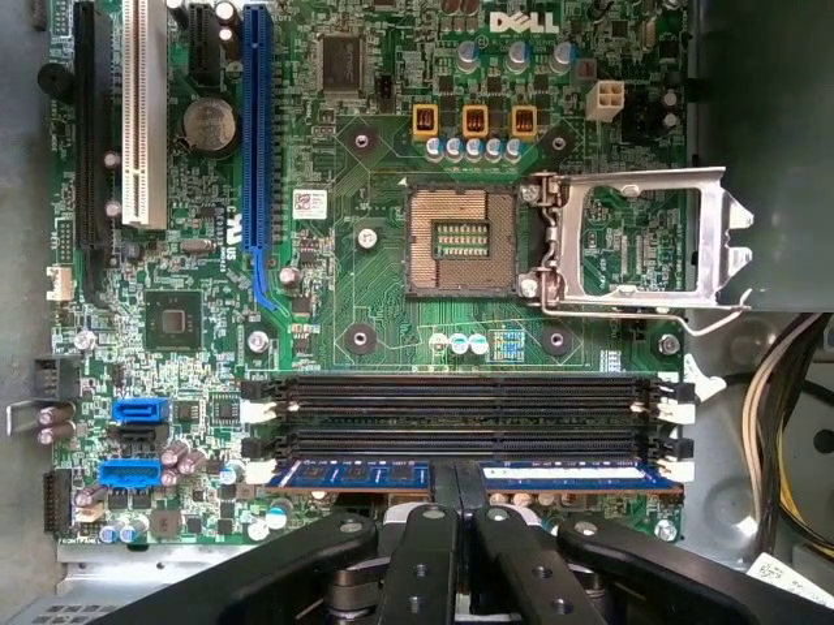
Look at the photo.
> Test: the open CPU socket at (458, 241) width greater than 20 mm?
yes
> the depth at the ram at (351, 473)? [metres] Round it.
approximately 0.18 m
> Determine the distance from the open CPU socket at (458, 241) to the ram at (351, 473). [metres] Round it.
approximately 0.09 m
